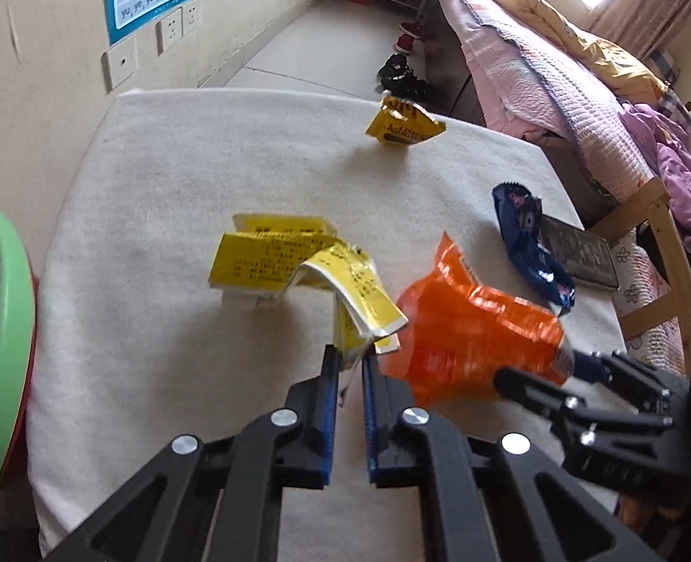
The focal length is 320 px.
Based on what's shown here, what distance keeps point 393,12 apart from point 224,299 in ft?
8.160

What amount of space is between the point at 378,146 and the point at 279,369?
0.683ft

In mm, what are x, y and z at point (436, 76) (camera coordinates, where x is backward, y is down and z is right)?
(-1039, -788, 348)

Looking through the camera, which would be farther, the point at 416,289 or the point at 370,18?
the point at 370,18

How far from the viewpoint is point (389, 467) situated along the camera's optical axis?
67 millimetres

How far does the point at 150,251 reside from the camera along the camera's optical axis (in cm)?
17.9

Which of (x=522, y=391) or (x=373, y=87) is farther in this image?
(x=373, y=87)

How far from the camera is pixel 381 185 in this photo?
253 mm

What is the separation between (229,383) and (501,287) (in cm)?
21.1

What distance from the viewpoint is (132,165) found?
200 mm

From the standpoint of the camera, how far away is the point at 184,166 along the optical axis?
212 millimetres

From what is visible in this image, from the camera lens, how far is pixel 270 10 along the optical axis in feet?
3.154

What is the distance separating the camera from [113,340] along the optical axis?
15.1 centimetres

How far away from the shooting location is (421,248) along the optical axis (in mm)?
236

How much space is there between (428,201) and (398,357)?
14.4 centimetres

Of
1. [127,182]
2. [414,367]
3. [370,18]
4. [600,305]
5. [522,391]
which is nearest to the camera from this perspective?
[522,391]

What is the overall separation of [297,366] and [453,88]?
37.55 inches

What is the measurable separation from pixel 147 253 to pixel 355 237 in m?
0.140

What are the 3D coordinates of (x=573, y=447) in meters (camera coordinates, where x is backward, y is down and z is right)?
(-0.095, 0.069, 0.092)

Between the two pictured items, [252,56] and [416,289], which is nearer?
[416,289]

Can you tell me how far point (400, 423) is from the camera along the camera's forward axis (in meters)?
0.078

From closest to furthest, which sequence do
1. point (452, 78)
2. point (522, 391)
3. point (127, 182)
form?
point (522, 391) < point (127, 182) < point (452, 78)

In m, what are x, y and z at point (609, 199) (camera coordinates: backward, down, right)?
(-0.451, -0.151, 0.503)
